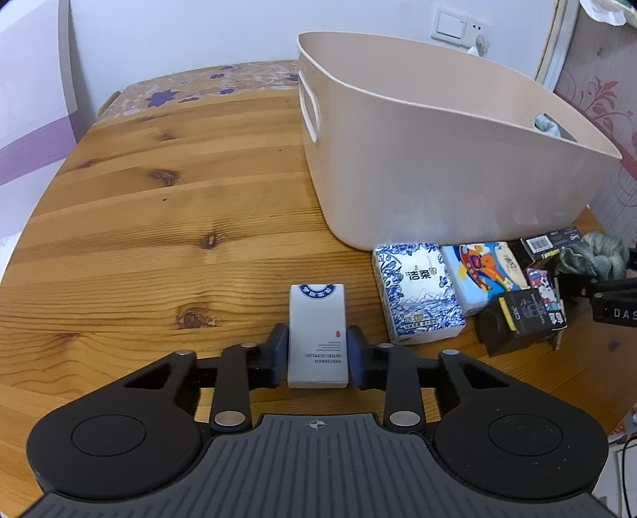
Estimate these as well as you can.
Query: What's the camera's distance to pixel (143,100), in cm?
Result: Pixel (143,100) sits about 40 centimeters away.
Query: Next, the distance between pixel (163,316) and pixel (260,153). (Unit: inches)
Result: It comes to 7 inches.
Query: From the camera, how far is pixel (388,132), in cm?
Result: The depth is 12 centimeters.
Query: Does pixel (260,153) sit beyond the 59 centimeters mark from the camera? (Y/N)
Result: N
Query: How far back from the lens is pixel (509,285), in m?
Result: It's roughly 0.18 meters from the lens.
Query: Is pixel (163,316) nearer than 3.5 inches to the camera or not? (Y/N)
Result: N
